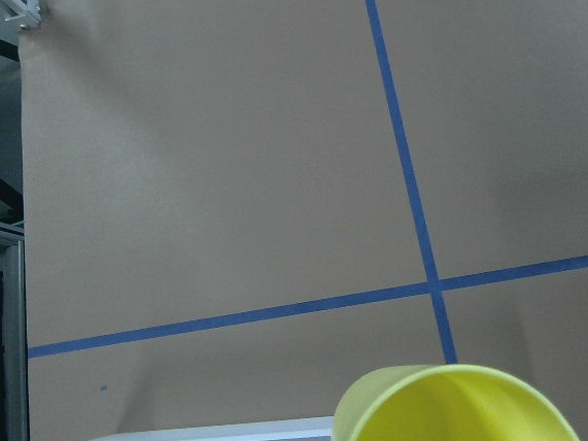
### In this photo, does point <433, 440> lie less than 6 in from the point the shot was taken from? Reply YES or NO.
NO

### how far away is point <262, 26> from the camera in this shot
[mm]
Its depth is about 510 mm.

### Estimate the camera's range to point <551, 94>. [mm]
It's 434 mm away.

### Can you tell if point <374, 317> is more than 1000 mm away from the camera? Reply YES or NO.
NO

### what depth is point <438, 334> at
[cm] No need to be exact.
41 cm.

